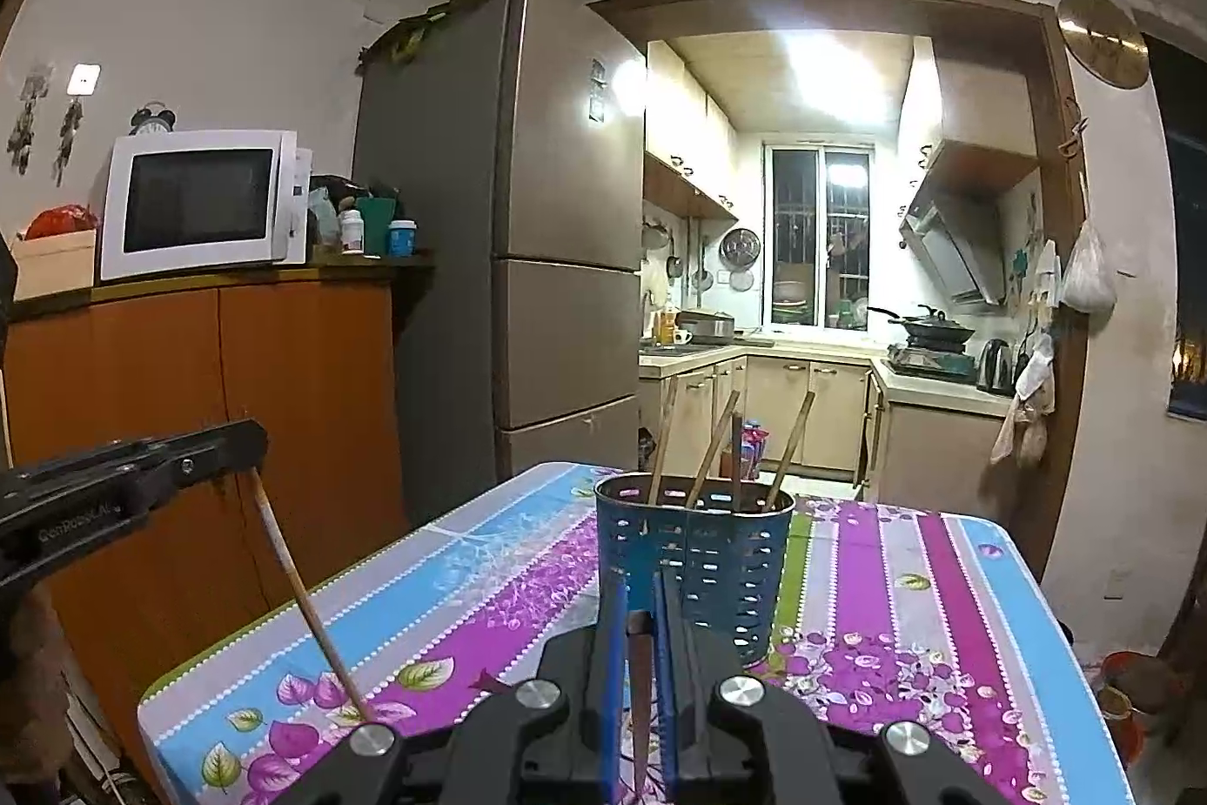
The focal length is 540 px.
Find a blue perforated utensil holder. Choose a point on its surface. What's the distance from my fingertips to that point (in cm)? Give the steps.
Where the fingertips would meet: pixel (645, 608), depth ≈ 12.9 cm
Blue perforated utensil holder: pixel (726, 555), depth ≈ 38.3 cm
Forward = object depth - fingertip depth = 38.3 - 12.9 = 25.4 cm
Right of the fingertips ≈ 6.1 cm
Down from the fingertips ≈ 3.2 cm
Total distance = sqrt(forward^2 + right^2 + down^2) = sqrt(25.4^2 + 6.1^2 + 3.2^2) = 26.3 cm
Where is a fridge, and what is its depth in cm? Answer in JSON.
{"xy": [508, 147], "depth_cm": 91.2}
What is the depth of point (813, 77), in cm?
218.5
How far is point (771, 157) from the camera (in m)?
3.303
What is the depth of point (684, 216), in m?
3.366
